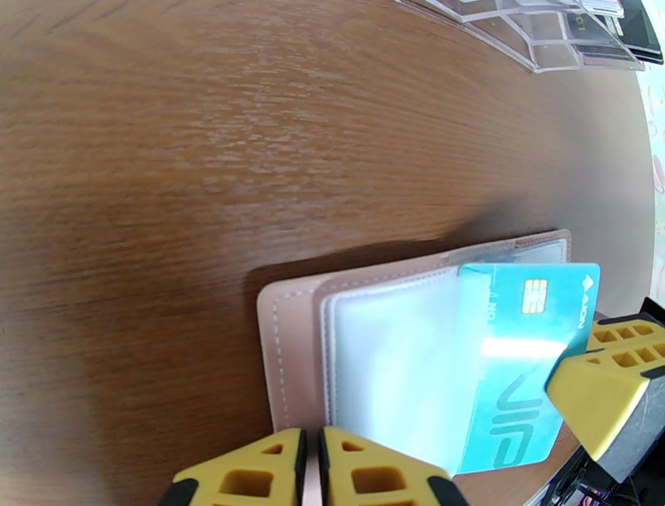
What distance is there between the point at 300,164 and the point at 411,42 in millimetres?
58

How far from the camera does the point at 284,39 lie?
7.6 centimetres

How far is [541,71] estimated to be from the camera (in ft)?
0.404

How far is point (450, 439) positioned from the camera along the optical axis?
0.105 meters

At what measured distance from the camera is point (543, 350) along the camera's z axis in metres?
0.091

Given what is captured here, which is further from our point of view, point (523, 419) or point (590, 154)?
point (590, 154)

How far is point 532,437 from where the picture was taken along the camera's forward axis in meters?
0.098

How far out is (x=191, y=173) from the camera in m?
0.072

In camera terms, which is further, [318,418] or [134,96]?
[318,418]

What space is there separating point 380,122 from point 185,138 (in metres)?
0.051

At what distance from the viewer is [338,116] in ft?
0.277

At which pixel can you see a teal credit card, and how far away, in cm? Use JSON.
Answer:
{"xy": [524, 349], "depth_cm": 9.2}

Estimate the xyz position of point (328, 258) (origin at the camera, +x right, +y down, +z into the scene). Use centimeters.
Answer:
(0.3, -0.1, 8.8)

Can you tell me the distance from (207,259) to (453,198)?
0.247 ft

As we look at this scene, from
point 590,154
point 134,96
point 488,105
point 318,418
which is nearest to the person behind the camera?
point 134,96

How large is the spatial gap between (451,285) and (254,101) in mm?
73

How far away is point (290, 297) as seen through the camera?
0.081 metres

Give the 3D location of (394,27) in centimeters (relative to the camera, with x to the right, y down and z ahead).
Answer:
(2.4, -7.3, 8.8)
